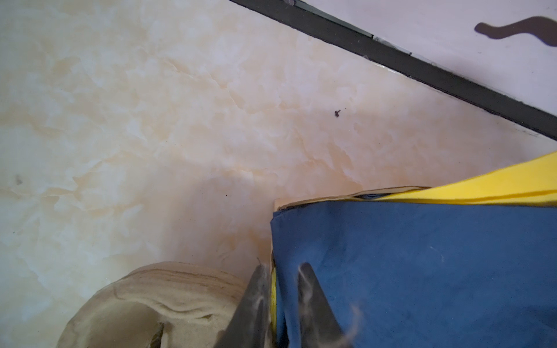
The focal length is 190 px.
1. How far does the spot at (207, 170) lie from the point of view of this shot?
16.4 cm
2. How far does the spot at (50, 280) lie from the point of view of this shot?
15.1 cm
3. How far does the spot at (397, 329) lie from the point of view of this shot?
13.0 cm
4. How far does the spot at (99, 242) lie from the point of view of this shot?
15.5 cm
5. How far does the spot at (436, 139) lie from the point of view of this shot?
17.4 cm
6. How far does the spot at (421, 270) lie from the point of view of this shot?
13.1 cm
